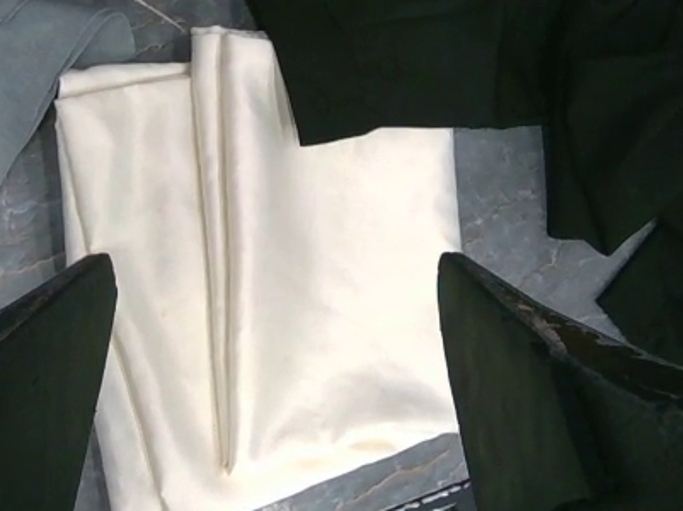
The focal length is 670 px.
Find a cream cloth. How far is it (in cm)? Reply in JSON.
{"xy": [275, 365], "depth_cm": 34.6}
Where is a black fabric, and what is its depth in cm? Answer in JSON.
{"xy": [665, 63], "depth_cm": 41.2}
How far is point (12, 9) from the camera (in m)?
0.312
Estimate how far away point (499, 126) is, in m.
0.426
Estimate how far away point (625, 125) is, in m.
0.406
